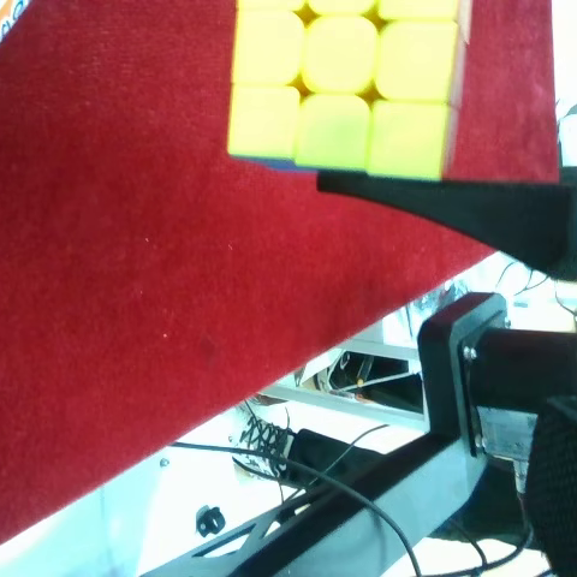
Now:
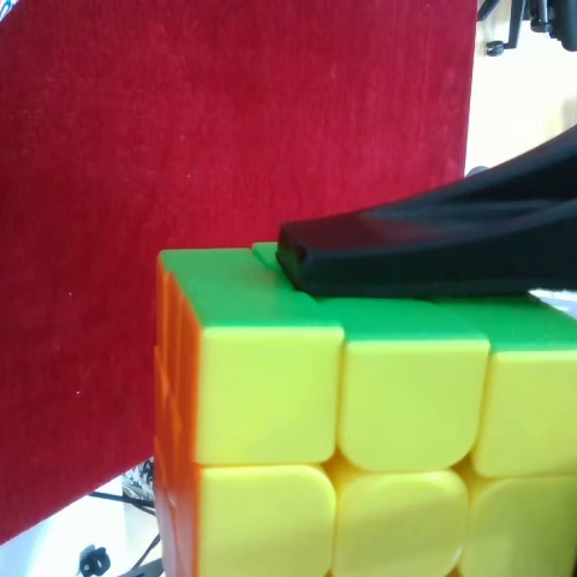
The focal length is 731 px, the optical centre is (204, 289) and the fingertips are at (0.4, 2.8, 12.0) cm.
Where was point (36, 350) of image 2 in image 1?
[120, 294]
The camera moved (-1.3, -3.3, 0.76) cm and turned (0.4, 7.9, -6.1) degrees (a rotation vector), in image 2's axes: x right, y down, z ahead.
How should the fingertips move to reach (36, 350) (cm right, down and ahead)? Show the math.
In image 1: (120, 294)
Lens distortion: small
Without the rotation = (120, 294) rotated by (-0.4, -7.9, 6.1) degrees = (15, 285)
Parallax in y = 285 - 350 = -65 px
Pixels from centre = 285 - 289 = -4 px
Depth = (focal length * move down - pixels from centre * move ahead) / parallax = (731 * (-3.3) - (-4) * 0.76) / (-65) = (-2412.3 - (-3.04)) / (-65) = -2409.26 / (-65) = 37.1 cm
Right of the camera = (x - centre x) * depth / focal length = (36 - 204) * 37.1 / 731 = -8.5 cm
Down from the camera = (y - centre y) * depth / focal length = (350 - 289) * 37.1 / 731 = 3.1 cm
Offset = (right, down, depth) - fingertips = (-8.5, 3.1, 37.1) - (0.4, 2.8, 12.0) = (-8.9, 0.3, 25.1) cm
Between the fingers? no
